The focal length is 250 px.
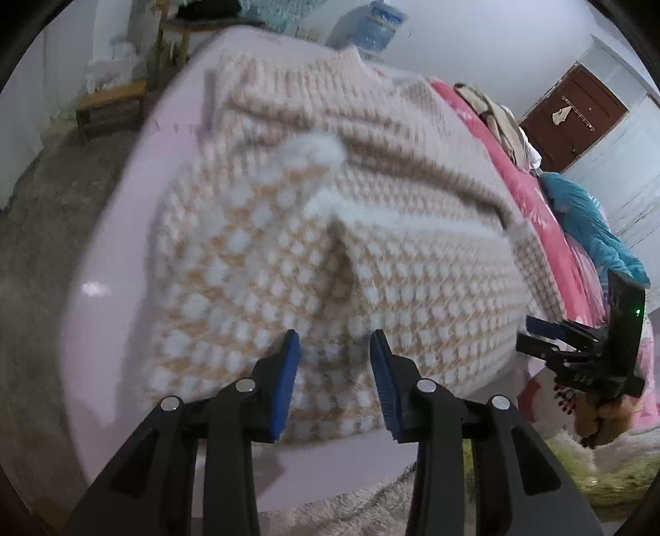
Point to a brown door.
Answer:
(573, 111)

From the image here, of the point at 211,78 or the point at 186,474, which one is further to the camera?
the point at 211,78

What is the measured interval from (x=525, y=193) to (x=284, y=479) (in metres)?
0.637

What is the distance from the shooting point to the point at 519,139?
51.2 cm

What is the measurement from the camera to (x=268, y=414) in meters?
0.066

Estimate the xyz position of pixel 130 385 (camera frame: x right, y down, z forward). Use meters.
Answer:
(-0.103, 0.055, 0.093)

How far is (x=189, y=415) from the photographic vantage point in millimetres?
62

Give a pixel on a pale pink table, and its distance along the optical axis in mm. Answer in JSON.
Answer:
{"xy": [123, 231], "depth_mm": 118}

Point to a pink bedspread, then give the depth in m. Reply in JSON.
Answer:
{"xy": [528, 193], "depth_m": 0.441}

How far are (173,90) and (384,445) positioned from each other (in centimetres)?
37.6

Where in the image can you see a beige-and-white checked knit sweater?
[330, 231]

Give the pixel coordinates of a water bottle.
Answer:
(371,24)

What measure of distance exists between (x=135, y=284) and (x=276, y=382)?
0.101 meters

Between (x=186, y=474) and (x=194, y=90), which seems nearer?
(x=186, y=474)

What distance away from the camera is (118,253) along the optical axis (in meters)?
0.113

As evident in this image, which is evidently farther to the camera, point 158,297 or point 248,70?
point 248,70

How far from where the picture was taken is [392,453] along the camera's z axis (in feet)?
0.394

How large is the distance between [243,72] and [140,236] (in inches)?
7.89

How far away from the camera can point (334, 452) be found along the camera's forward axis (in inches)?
4.34

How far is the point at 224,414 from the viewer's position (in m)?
0.061

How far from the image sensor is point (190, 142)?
15.9cm

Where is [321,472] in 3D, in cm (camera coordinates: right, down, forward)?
(-0.4, 10.0, 10.3)

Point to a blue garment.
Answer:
(590, 223)
